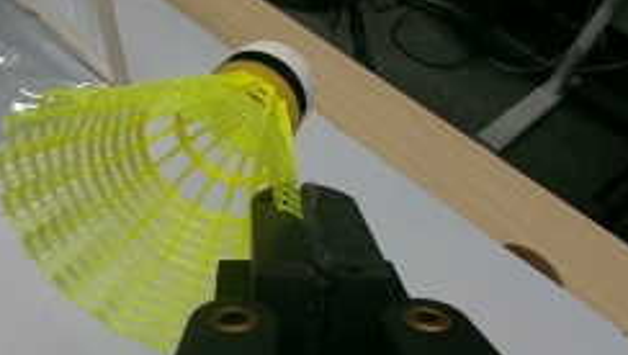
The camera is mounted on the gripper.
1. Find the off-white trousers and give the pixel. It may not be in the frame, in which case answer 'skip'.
skip
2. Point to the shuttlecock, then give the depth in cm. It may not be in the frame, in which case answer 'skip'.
145,199, 15 centimetres
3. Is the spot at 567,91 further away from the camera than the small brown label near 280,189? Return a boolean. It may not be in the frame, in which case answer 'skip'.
skip
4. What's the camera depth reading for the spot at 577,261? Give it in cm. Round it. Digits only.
38
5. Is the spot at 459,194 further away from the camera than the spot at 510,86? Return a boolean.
false
